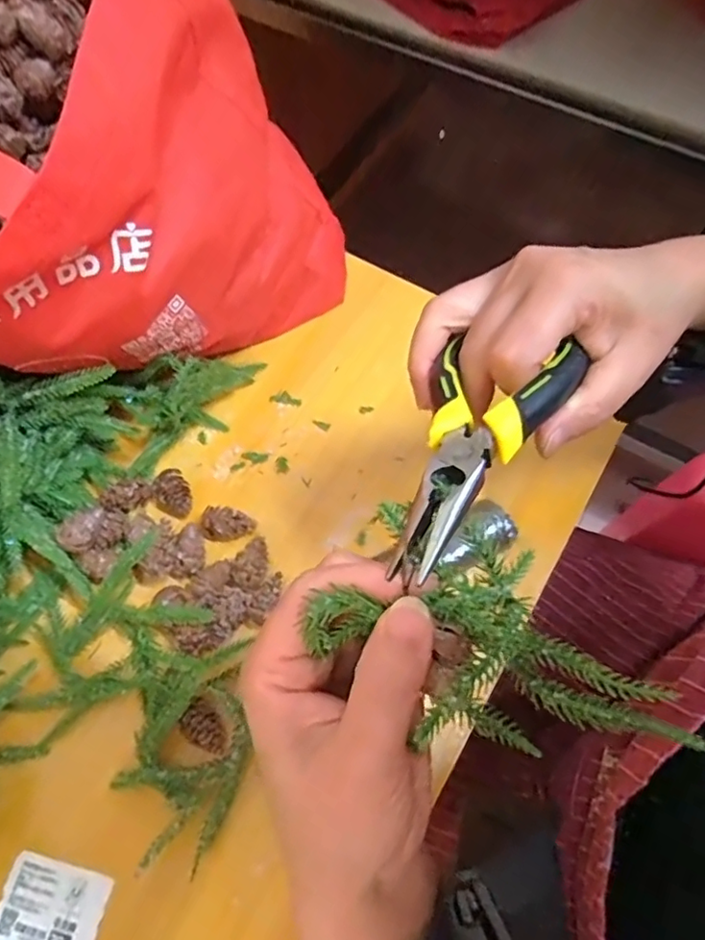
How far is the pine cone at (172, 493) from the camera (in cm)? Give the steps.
Edge pixels: (172, 469), (172, 516)
True size across the line of sight ≈ 3.3 cm
Size in pixels = 516 − 469 = 47 px
Focal length ≈ 600 px
Distance from the camera = focal length × true size ÷ size in pixels = 600 × 3.3 ÷ 47 = 42.1 cm
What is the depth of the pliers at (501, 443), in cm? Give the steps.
Edge pixels: (573, 339), (386, 578)
True size across the line of sight ≈ 11.0 cm
Size in pixels = √((573 − 386)² + (578 − 339)²) = 303 px
Distance from the camera = focal length × true size ÷ size in pixels = 600 × 11.0 ÷ 303 = 21.8 cm
